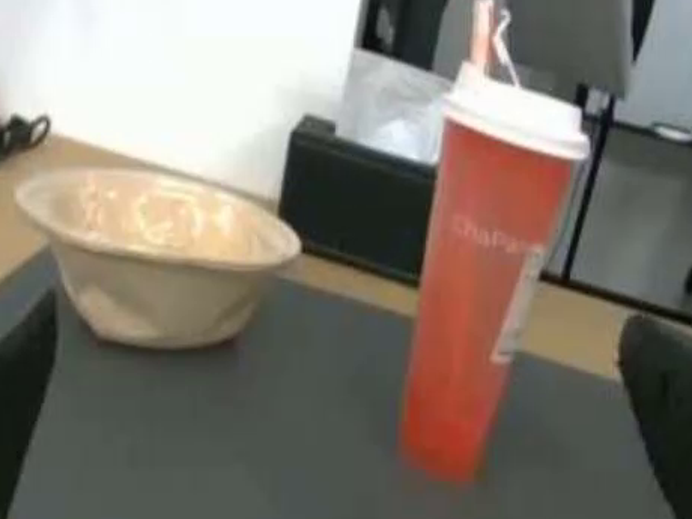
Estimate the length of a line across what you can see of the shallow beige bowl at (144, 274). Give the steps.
Real size ~ 13.8 cm
Edges: (127, 342), (169, 177)
Apparent size = sqrt((169 - 127)**2 + (342 - 177)**2) = 170 px
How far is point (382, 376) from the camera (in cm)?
58.2
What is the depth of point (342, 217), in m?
0.78
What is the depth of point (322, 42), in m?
0.90
